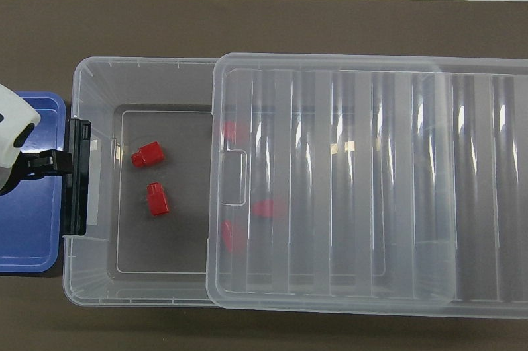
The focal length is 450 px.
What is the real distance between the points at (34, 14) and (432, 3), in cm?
78.3
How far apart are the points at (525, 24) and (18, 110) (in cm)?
94.9
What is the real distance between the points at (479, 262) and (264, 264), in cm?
31.0
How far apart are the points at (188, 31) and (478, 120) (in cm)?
53.6
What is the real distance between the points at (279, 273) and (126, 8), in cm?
59.1
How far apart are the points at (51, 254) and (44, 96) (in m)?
0.295
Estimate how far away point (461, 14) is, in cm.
89.1
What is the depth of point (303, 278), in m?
0.661
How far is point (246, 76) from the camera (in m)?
0.702
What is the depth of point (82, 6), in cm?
89.1
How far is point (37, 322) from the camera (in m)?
0.829
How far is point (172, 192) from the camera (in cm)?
85.3
